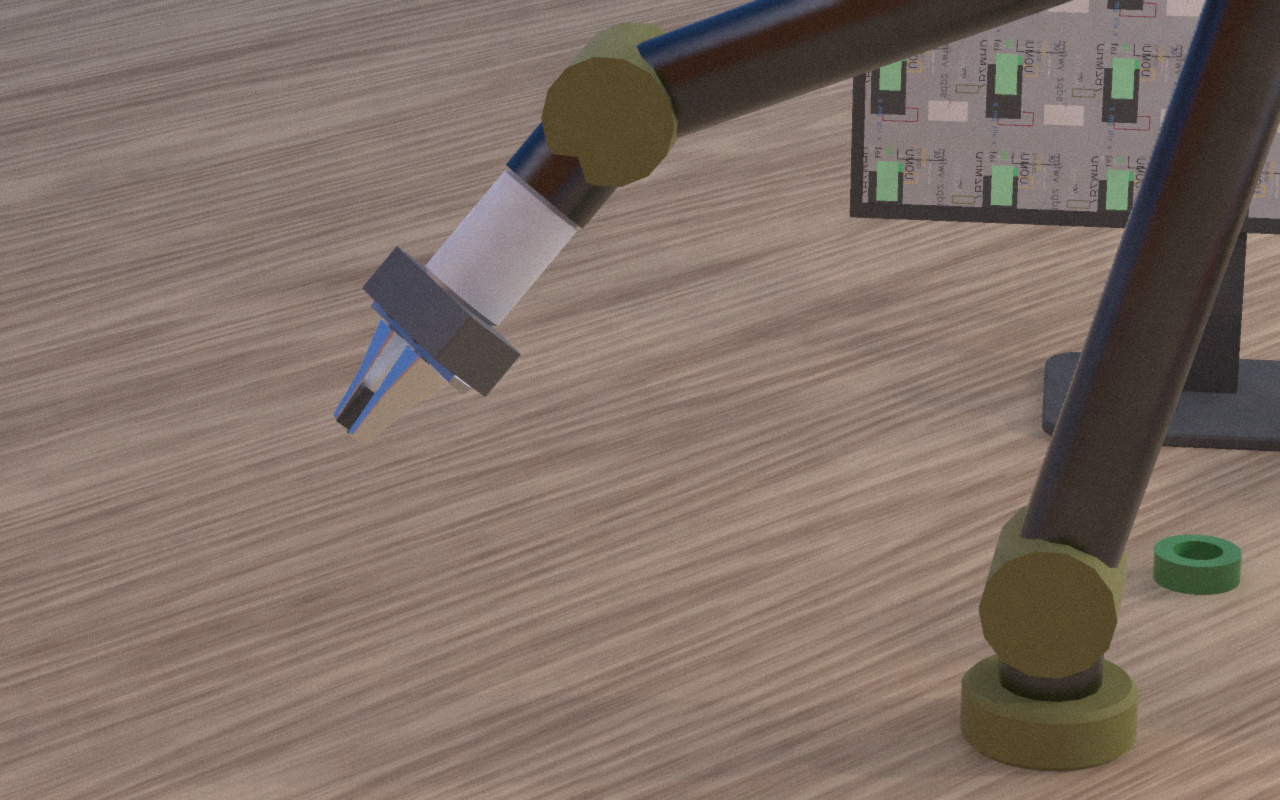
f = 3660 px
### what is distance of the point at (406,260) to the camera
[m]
~2.12 m

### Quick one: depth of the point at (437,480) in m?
~2.47 m

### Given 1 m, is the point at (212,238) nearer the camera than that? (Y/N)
N

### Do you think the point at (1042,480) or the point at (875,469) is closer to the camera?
The point at (1042,480)

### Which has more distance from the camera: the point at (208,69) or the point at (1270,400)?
The point at (208,69)

